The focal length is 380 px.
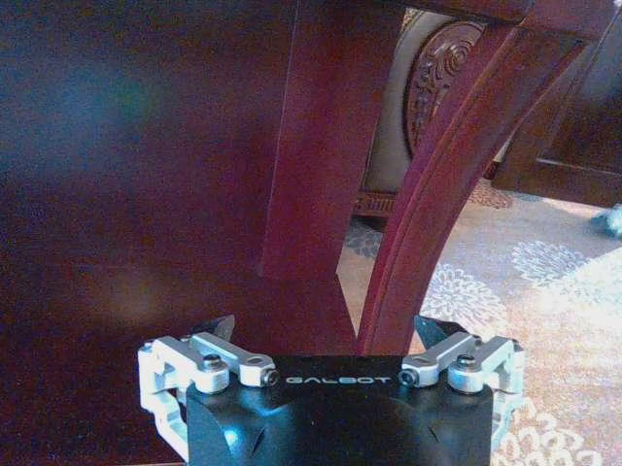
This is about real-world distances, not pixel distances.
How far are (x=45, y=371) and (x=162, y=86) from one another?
0.49 meters

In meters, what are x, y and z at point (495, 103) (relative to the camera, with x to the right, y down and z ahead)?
(0.158, -0.112, 0.318)

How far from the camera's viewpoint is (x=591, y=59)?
149.5 centimetres

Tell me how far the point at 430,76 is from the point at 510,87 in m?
0.73

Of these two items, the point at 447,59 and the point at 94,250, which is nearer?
the point at 94,250

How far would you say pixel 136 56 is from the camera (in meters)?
0.59

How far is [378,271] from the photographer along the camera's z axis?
477 mm

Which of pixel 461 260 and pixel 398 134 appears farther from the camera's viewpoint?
pixel 461 260

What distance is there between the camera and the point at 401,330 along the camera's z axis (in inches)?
20.37

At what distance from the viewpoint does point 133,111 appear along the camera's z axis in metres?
0.63

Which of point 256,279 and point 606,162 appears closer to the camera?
point 256,279

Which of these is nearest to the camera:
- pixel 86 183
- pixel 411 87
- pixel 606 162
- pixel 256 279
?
pixel 86 183

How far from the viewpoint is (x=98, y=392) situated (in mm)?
576

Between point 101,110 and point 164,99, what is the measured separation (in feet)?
0.34

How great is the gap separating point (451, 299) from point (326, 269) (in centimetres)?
40.1

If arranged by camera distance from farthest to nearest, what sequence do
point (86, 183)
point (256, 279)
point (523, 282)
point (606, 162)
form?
point (606, 162) → point (523, 282) → point (256, 279) → point (86, 183)

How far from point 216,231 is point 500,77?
0.60 m

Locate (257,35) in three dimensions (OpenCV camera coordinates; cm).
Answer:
(-8.0, -32.1, 60.5)

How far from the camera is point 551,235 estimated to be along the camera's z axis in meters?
1.47

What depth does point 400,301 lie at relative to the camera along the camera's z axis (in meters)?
0.49

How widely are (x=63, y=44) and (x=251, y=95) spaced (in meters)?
0.29

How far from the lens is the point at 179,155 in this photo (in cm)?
68.5

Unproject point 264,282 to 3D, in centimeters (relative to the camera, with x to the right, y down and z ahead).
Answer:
(-9.2, 10.3, 83.1)
